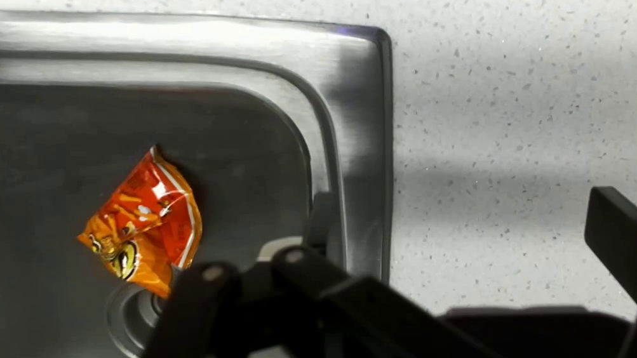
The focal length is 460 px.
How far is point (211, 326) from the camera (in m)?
0.091
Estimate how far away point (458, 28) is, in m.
0.249
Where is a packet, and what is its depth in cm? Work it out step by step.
Location: (140, 233)
Edge pixels: (114, 273), (189, 187)
Span in pixels = √((189 − 114)² + (273 − 187)²) = 114 px
Physical span ≈ 9.4 cm
Distance = focal length × physical span ÷ span in pixels = 460 × 9.4 ÷ 114 = 37.9 cm
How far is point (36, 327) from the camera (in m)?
0.487
